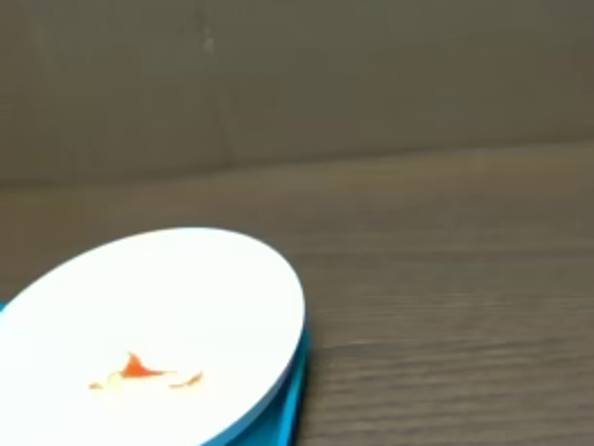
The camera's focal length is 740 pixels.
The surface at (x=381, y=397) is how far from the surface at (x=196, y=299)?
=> Close to 12.9 centimetres.
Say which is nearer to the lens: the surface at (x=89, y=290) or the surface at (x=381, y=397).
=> The surface at (x=381, y=397), it seems.
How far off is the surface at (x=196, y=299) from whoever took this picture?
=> 44.1 centimetres.
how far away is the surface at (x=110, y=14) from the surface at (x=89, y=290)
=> About 26.0 centimetres apart.
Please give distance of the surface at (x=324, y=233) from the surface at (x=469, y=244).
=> Approximately 10.3 centimetres.
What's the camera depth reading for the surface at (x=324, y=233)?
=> Looks like 52.9 centimetres.
